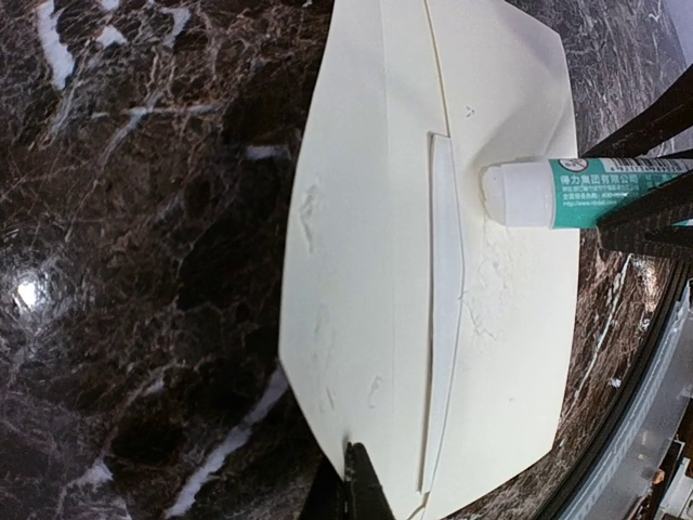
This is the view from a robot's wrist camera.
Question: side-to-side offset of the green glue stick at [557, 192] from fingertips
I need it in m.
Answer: Right by 0.063 m.

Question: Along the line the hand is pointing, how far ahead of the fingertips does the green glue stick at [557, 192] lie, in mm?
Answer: 35 mm.

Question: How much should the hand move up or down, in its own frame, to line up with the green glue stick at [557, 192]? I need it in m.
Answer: Up by 0.066 m.

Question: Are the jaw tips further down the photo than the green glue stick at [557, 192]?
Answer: Yes.

